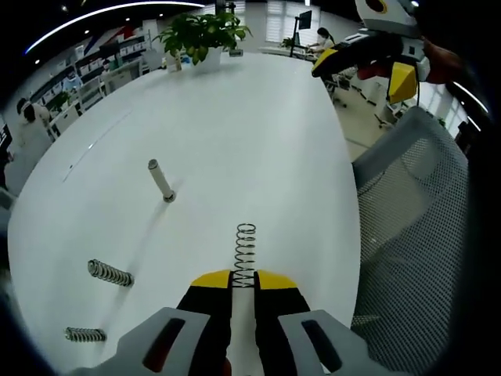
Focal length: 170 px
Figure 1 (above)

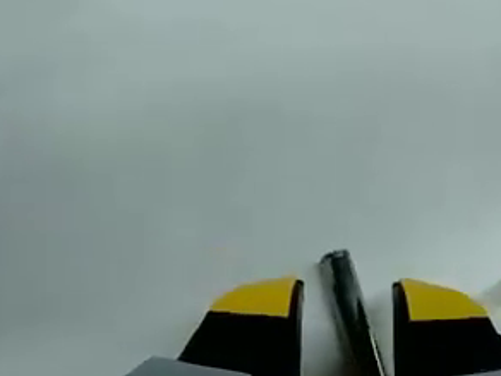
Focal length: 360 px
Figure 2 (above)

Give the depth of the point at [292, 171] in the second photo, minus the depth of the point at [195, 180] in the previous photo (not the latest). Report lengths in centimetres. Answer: -3.7 centimetres
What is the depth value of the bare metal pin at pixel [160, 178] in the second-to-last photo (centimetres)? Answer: 15.9 centimetres
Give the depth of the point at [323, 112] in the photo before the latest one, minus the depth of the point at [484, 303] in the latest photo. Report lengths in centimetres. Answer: 22.1 centimetres
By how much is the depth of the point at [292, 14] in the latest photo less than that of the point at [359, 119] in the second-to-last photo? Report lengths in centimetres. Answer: 191.9 centimetres
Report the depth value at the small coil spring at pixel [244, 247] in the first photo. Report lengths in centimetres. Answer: 15.8 centimetres
